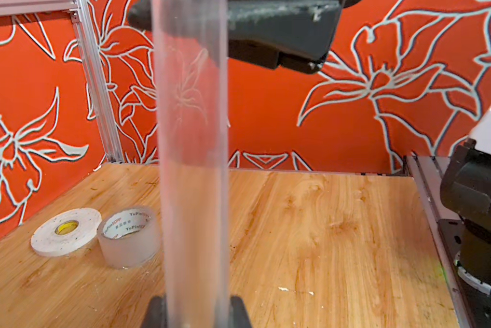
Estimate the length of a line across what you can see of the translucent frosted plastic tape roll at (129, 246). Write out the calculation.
Physical size ≈ 9.6 cm
Opposite edges: (121, 211), (140, 266)
Size in the image = √((140 - 121)² + (266 - 211)²) = 58 px
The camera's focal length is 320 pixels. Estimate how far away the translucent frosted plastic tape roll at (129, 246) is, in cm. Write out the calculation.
Distance = focal length · physical size / size in the image = 320 · 9.6 / 58 = 53.0 cm
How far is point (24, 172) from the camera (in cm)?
70.2
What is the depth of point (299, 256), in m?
0.45
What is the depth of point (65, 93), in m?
0.81
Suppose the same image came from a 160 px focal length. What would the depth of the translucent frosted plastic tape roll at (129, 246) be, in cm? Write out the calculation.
Distance = focal length · physical size / size in the image = 160 · 9.6 / 58 = 26.5 cm
